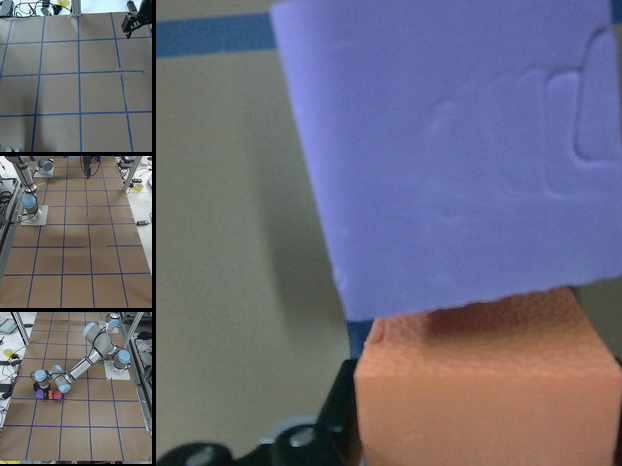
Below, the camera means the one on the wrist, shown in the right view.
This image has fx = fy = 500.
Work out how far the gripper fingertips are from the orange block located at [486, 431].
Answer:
0.05 m
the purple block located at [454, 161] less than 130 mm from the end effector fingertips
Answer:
yes
